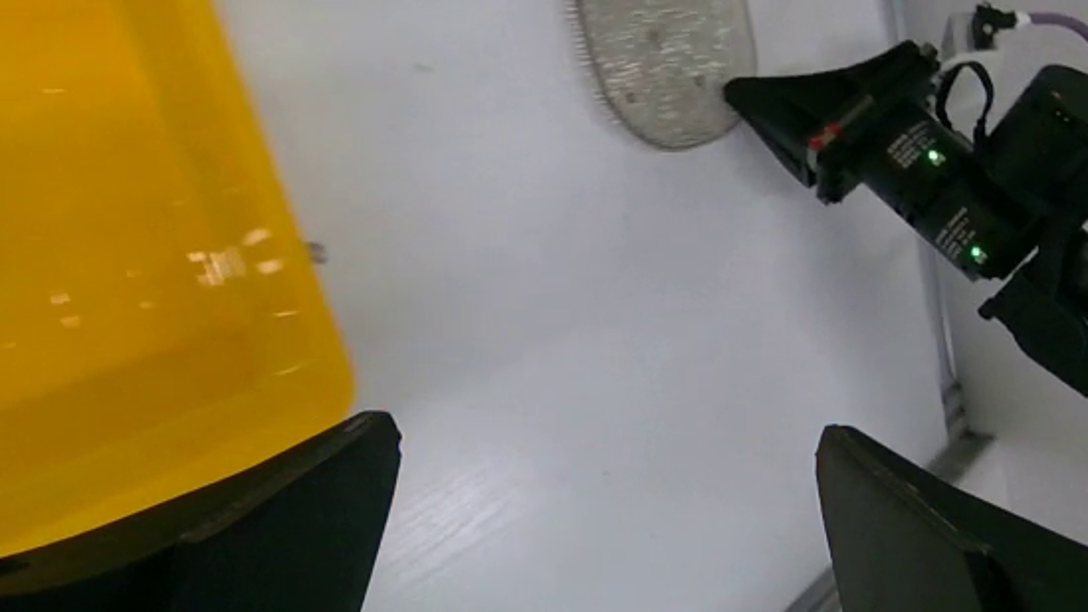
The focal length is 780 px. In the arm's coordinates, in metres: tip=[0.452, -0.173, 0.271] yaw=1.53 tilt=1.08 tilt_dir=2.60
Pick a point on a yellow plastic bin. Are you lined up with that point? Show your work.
Yellow plastic bin: at (173, 351)
Where the gripper would land if lowered vertically: (232, 382)
Error right in the image: about -0.024 m
Error up in the image: about 0.013 m
Image right, in the arm's axes = (cos(yaw), sin(yaw)) = (cos(1.53), sin(1.53)) = (0.041, 0.999)
Image up, in the arm's axes = (-sin(yaw), cos(yaw)) = (-0.999, 0.041)
Move = error right * image right + error up * image up = -0.024 * (0.041, 0.999) + 0.013 * (-0.999, 0.041) = (-0.014, -0.023) m
Goal = tip + move = (0.452, -0.173) + (-0.014, -0.023) = (0.438, -0.196) m
Distance to move = sqrt((-0.014)^2 + (-0.023)^2) = 0.027 m
Lined up (within 0.02 m)? 0.027 >= 0.02, so no
